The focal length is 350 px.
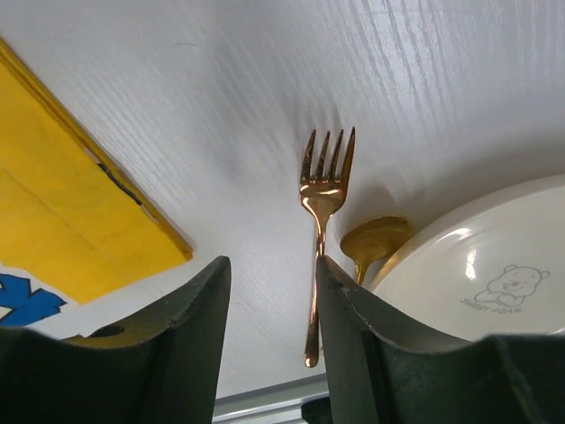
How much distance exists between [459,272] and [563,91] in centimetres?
11.1

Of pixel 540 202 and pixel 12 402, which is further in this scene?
pixel 540 202

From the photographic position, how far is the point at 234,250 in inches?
7.83

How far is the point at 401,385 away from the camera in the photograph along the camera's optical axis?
0.052 m

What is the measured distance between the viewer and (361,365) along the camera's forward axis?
0.070 metres

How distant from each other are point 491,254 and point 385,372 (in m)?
0.181

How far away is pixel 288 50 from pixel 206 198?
80 mm

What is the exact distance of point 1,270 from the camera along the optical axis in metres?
0.207

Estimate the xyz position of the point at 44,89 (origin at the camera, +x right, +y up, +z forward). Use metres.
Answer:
(-0.097, 0.050, 0.142)

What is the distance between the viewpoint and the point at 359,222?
0.613 ft

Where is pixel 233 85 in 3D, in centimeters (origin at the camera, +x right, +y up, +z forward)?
(-2.0, 5.1, 14.1)

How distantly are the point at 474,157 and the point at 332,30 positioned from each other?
0.089 metres

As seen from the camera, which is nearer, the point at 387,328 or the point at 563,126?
the point at 387,328

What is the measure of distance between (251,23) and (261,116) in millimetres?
36

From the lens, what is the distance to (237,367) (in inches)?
11.11

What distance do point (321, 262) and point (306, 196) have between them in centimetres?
4.4

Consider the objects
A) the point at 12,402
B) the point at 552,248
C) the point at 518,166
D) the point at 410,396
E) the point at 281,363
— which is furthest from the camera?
the point at 281,363

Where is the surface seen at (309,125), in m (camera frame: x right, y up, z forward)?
(0.012, 0.037, 0.153)

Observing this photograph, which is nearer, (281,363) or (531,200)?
(531,200)

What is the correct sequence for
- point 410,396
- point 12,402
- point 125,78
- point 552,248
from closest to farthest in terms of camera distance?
point 12,402
point 410,396
point 125,78
point 552,248

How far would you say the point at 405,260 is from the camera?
7.24 inches

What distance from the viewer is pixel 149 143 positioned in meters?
0.157

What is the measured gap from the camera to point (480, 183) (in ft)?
0.567
